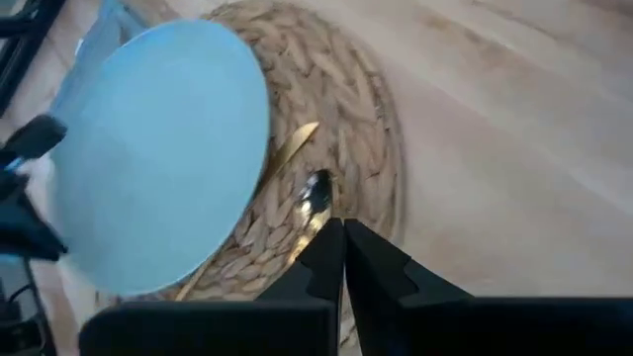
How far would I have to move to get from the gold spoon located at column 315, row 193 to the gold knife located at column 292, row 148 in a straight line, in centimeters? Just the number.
5.7
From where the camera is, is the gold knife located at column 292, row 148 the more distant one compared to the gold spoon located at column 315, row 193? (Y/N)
Y.
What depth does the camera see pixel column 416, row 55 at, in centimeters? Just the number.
23.8
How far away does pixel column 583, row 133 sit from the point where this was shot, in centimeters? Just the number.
18.5
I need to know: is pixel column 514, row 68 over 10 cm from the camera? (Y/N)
Y.
